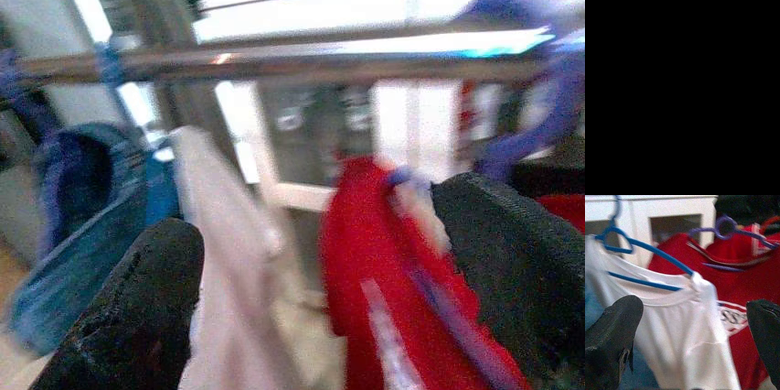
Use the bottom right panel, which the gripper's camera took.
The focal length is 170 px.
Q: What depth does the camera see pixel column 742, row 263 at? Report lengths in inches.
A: 13.0 in
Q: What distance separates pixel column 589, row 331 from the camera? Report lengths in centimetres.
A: 6.6 cm
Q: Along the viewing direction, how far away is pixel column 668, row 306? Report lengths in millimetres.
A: 292 mm
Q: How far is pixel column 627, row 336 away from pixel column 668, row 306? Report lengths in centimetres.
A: 21.3 cm
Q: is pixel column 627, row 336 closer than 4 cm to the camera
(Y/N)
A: N
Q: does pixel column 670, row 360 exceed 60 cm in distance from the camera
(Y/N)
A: N
